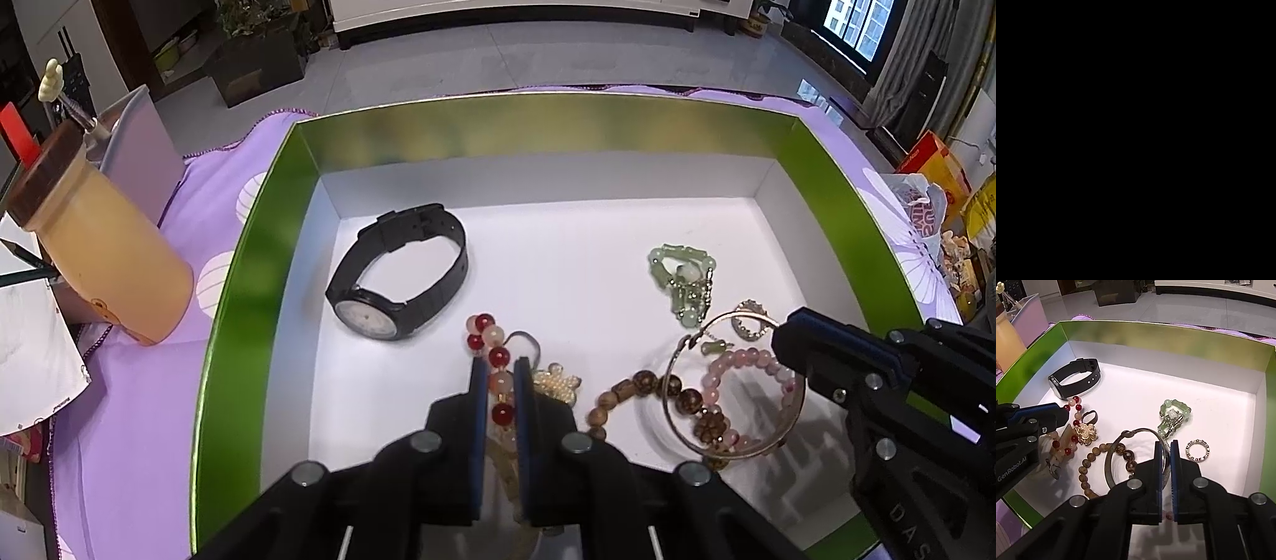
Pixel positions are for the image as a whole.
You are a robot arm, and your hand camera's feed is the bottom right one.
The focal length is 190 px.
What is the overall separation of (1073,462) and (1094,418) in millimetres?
55

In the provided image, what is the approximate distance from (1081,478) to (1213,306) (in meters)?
1.518

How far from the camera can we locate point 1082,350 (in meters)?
0.261

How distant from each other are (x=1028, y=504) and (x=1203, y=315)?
139.3cm

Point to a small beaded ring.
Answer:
(1197, 450)

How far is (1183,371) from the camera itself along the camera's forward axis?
0.211 m

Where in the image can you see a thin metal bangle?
(1121,441)

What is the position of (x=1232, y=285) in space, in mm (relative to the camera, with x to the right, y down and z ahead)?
(747, -1084, 1087)

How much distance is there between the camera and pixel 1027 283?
6.494 ft

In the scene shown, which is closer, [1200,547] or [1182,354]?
[1200,547]

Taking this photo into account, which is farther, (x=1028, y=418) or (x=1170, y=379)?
(x=1170, y=379)

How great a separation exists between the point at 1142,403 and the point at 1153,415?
2.1cm

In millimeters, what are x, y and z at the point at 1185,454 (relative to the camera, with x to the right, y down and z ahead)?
(46, 33, 171)

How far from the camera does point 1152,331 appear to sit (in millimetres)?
183

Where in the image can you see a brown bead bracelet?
(1088, 466)

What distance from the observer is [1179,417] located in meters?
0.182

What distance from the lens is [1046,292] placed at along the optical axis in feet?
6.791

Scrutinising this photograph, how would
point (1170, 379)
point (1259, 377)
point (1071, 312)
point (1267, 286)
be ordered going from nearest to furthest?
point (1259, 377), point (1170, 379), point (1267, 286), point (1071, 312)

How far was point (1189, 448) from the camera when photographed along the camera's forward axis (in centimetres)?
17.3

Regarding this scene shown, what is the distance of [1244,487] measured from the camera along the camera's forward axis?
0.138 m
